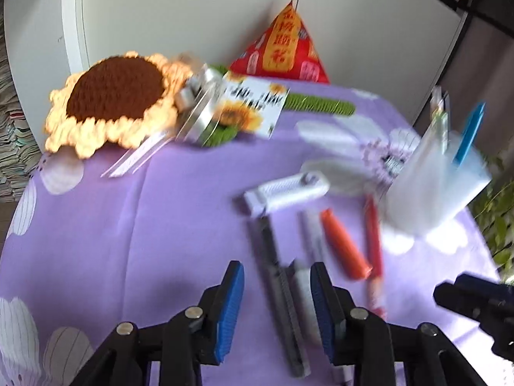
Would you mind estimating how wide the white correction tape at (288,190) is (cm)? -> roughly 2.6 cm
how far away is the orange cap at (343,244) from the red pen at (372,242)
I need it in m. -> roughly 0.034 m
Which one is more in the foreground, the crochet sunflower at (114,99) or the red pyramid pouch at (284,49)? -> the crochet sunflower
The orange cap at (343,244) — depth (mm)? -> roughly 186 mm
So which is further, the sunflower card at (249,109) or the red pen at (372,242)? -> the sunflower card
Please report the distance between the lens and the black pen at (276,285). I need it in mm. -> roughly 163 mm
